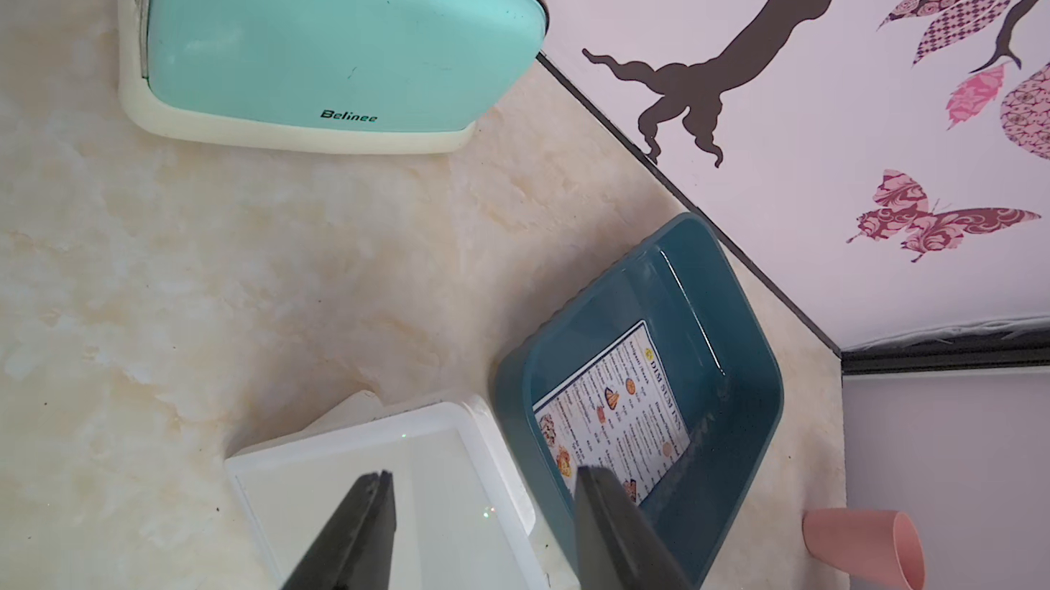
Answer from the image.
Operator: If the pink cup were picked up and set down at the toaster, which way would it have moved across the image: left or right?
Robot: Left.
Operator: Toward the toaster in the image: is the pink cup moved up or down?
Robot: Up.
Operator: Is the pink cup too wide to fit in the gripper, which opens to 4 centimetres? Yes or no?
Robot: Yes.
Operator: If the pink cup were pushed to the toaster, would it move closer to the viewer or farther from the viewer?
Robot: Closer.
